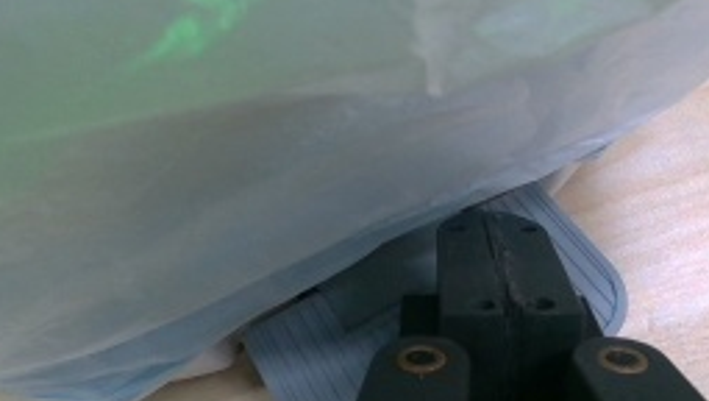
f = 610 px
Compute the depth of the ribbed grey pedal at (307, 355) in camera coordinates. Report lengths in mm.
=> ~98 mm
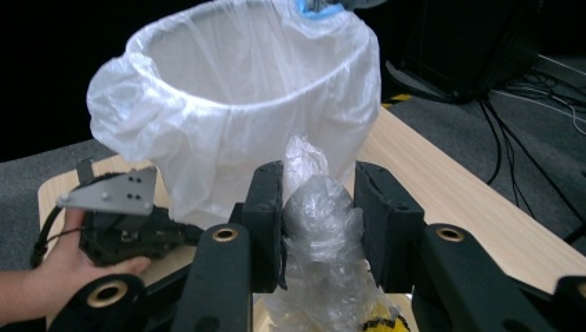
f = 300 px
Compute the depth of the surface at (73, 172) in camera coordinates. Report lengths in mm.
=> ~475 mm
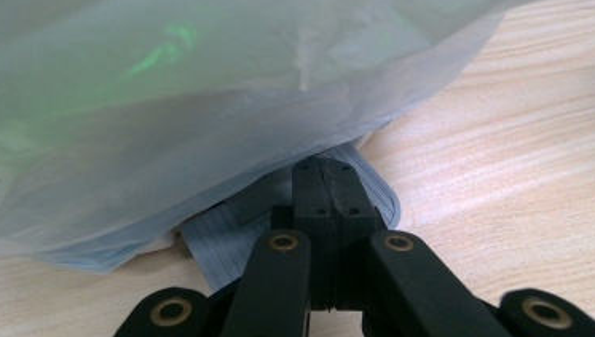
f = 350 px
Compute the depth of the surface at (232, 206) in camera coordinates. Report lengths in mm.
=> ~98 mm
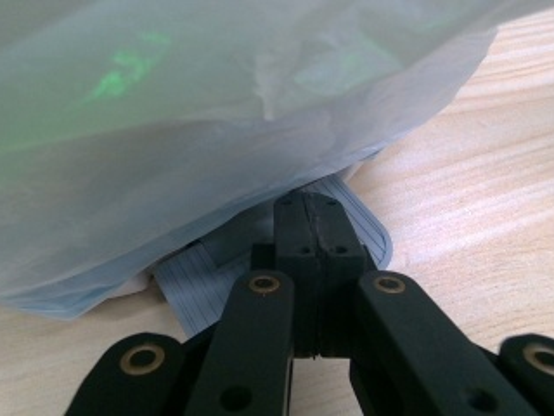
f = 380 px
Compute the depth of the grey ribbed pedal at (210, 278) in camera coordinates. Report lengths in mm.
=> ~97 mm
